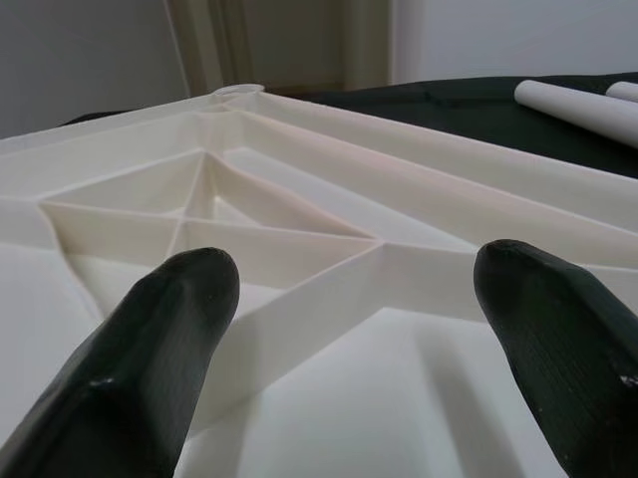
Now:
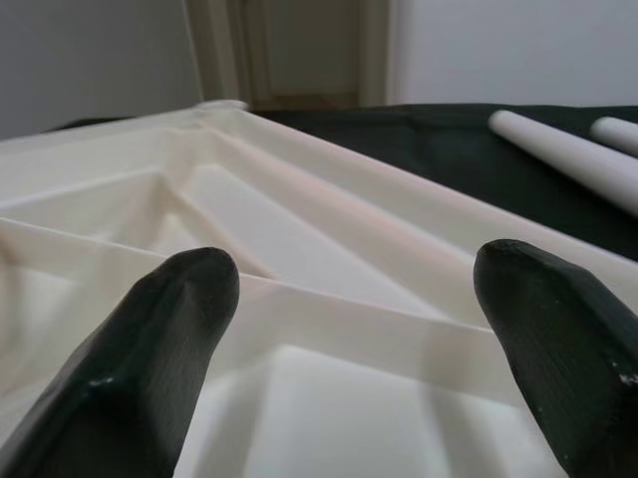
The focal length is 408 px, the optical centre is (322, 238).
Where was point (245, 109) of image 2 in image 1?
[263, 91]
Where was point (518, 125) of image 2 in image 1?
[544, 92]
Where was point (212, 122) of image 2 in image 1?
[238, 105]
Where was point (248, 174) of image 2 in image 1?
[282, 153]
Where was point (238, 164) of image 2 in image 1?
[270, 144]
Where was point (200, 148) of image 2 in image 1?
[228, 131]
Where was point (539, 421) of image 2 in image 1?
on the gripper
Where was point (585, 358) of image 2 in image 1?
on the gripper
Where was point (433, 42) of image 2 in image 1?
[446, 15]
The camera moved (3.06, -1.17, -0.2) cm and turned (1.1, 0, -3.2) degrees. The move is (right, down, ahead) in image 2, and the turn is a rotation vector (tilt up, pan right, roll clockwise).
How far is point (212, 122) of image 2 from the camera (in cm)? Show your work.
Match in image 1: (238, 105)
Lens distortion: small
Corrected for the turn = (238, 105) rotated by (-1.1, 0, 3.2) degrees = (246, 109)
Disparity in x = 246 - 212 = 34 px
Pixels from centre = 246 - 322 = -76 px
Depth = (focal length * move right - pixels from centre * move ahead) / disparity = (408 * 3.06 - (-76) * (-0.2)) / 34 = (1248.48 - 15.2) / 34 = 1233.28 / 34 = 36.3 cm
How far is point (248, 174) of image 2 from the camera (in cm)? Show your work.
Match in image 1: (282, 153)
Lens distortion: small
Corrected for the turn = (282, 153) rotated by (-1.1, 0, 3.2) degrees = (287, 159)
Disparity in x = 287 - 248 = 39 px
Pixels from centre = 287 - 322 = -35 px
Depth = (focal length * move right - pixels from centre * move ahead) / disparity = (408 * 3.06 - (-35) * (-0.2)) / 39 = (1248.48 - 7) / 39 = 1241.48 / 39 = 31.8 cm
